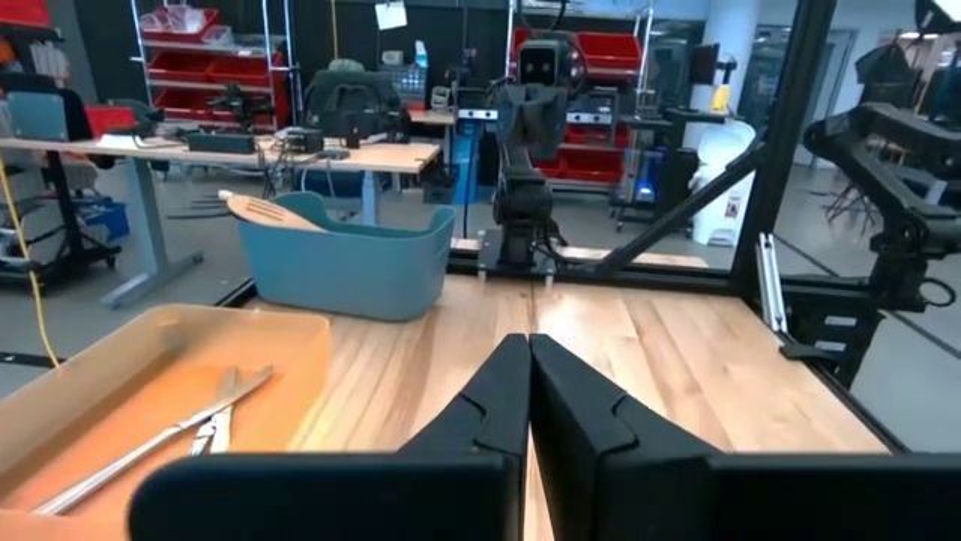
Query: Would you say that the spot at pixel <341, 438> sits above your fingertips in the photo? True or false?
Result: False
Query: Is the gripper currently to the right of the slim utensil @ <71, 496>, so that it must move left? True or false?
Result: True
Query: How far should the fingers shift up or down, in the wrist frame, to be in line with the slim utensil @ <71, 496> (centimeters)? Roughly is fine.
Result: Down 21 cm
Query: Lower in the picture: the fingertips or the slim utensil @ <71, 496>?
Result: The slim utensil @ <71, 496>
